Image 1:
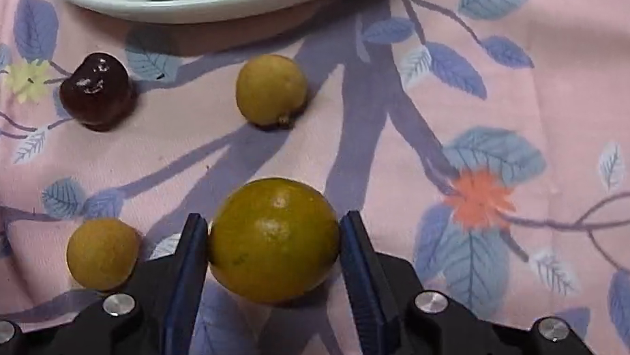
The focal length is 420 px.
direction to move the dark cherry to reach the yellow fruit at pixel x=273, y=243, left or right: right
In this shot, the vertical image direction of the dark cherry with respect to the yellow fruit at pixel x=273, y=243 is up.
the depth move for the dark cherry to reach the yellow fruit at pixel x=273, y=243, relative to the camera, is closer
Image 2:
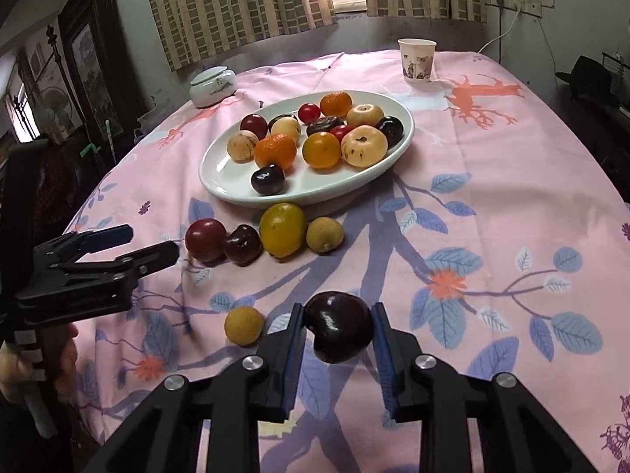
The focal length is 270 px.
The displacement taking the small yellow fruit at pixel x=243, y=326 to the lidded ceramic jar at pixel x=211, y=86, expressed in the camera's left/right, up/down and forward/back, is 10.4 inches left, 17.7 inches up and 15.1 inches forward.
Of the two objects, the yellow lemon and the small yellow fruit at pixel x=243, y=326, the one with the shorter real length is the small yellow fruit.
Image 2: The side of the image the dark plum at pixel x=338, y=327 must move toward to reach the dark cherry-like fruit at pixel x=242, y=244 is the left.
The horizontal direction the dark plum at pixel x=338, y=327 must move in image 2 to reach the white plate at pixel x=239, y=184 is left.
